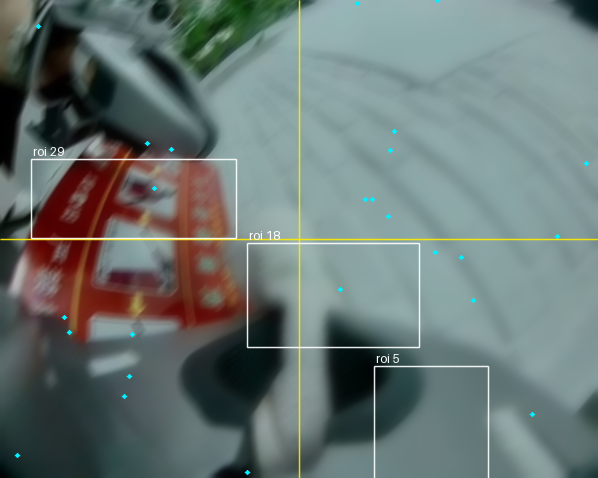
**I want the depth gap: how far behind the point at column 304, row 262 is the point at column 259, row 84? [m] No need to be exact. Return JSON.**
{"value_m": 0.42}

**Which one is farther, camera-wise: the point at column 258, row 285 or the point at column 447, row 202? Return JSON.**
{"value": "point at column 447, row 202"}

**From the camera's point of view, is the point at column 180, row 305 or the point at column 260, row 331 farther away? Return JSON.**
{"value": "point at column 180, row 305"}

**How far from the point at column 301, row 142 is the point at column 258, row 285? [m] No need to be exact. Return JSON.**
{"value_m": 0.29}

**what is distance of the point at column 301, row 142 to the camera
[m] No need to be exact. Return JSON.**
{"value_m": 0.30}

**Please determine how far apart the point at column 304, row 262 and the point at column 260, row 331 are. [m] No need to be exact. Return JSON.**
{"value_m": 0.04}

